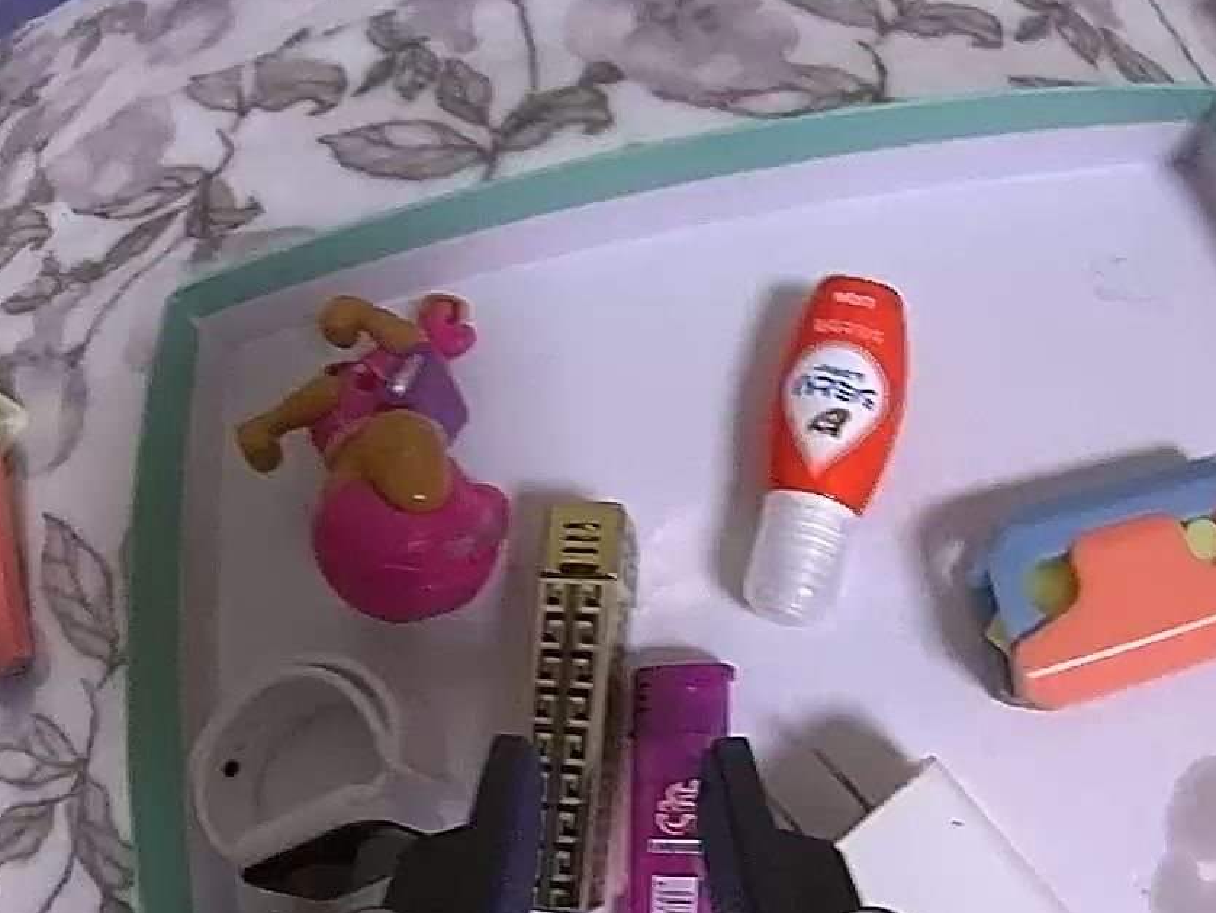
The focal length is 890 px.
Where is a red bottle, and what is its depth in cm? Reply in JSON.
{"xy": [824, 434], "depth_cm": 17.4}
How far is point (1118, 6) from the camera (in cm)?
22.6
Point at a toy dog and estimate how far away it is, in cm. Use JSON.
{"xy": [389, 494], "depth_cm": 16.7}
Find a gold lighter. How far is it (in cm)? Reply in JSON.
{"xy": [578, 694], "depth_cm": 16.6}
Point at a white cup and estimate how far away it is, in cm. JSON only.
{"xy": [302, 768], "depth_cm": 19.2}
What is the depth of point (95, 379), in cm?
24.8
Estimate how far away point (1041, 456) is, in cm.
18.4
